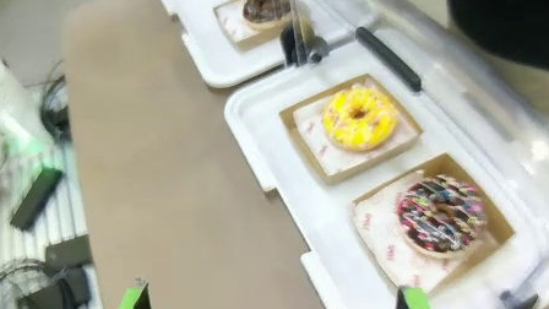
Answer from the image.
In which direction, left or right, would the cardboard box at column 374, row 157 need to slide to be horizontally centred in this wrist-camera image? Left
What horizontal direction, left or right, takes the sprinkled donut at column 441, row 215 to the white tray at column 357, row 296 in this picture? Left
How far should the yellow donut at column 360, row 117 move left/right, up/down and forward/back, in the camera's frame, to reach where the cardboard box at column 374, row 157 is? Right: 0.4 cm, down: 5.4 cm, back: 4.9 cm
